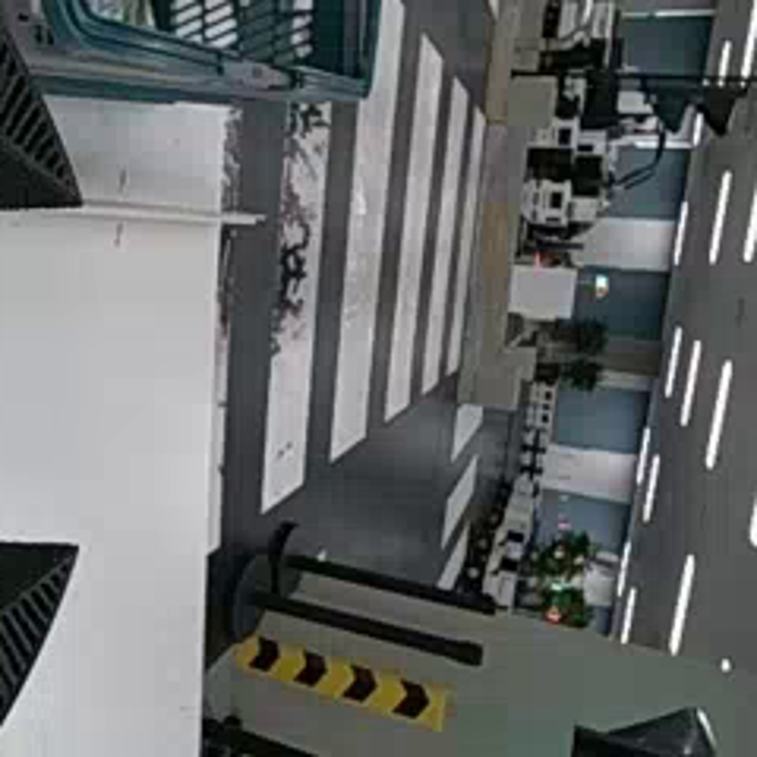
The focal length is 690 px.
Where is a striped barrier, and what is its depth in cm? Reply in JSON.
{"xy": [370, 689], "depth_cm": 241.5}
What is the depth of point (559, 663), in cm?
266.7
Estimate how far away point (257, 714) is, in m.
2.59
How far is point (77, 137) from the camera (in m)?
0.44
